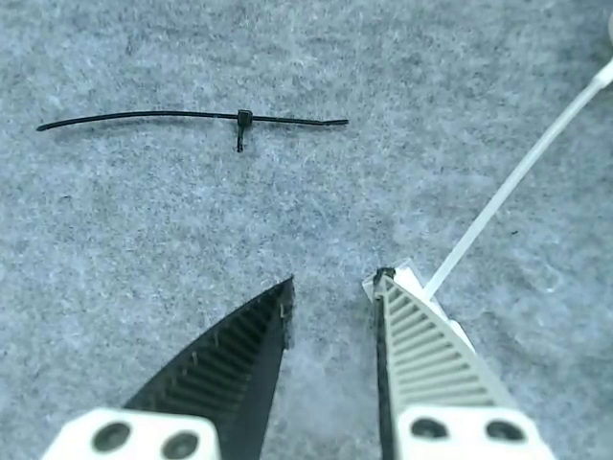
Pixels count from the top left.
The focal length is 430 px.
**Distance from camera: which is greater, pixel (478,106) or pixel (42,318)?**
pixel (42,318)

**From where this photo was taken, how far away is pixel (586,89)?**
0.132 m

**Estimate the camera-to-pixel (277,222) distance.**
0.149 m

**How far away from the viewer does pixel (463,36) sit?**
0.136 m

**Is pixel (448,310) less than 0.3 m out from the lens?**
yes

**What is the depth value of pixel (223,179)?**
0.151 m

